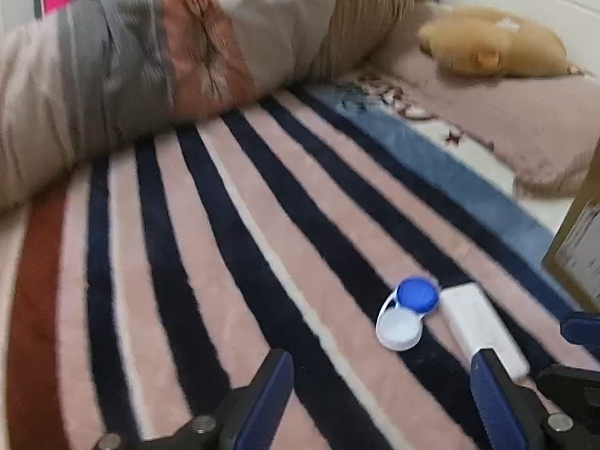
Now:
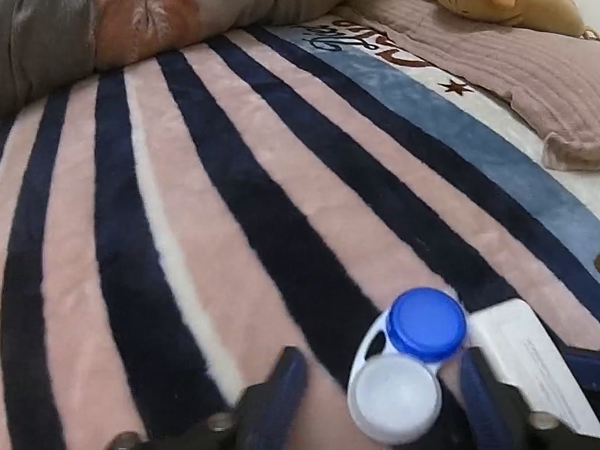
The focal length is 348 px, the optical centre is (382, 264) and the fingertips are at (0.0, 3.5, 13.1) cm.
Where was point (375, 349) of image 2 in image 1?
[390, 307]
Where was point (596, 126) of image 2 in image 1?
[555, 162]
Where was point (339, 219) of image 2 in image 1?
[370, 242]
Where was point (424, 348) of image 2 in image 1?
[414, 306]
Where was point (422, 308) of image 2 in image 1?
[414, 286]
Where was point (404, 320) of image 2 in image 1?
[404, 293]
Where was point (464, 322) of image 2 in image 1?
[437, 293]
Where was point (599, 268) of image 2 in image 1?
[545, 265]
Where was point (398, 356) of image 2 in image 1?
[401, 309]
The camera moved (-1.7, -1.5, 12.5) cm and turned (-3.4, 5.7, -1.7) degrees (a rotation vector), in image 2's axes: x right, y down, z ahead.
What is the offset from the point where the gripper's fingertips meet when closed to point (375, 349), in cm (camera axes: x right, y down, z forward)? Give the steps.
Match in image 1: (390, 307)
Lens distortion: small
With the camera's turn undone = (390, 307) rotated by (3.4, -5.7, 1.7) degrees = (354, 286)
Disparity in y = 286 - 349 = -63 px
Pixels from centre = 286 - 264 = 22 px
Depth = (focal length · move down - pixels from centre · move ahead) / disparity = (348 · (-1.5) - 22 · 12.5) / (-63) = (-522 - 275) / (-63) = -797 / (-63) = 12.7 cm
Right of the camera = (x - centre x) · depth / focal length = (375 - 382) · 12.7 / 348 = -0.3 cm
Down from the camera = (y - centre y) · depth / focal length = (349 - 264) · 12.7 / 348 = 3.1 cm
From the fingertips = (right, down, depth) - fingertips = (-0.3, 3.1, 12.7) - (0.0, 3.5, 13.1) = (-0.3, -0.4, -0.4) cm
Between the fingers? yes
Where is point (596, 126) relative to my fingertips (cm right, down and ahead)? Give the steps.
Match in image 1: (555, 162)
Lens distortion: too large to triangulate
Depth by eye ≈ 24.2 cm
Right of the camera ≈ 18.5 cm
Down from the camera ≈ -11.9 cm
From the fingertips = (right, down, depth) - fingertips = (18.5, -11.9, 24.2) - (0.0, 3.5, 13.1) = (18.5, -15.4, 11.1) cm
Between the fingers? no
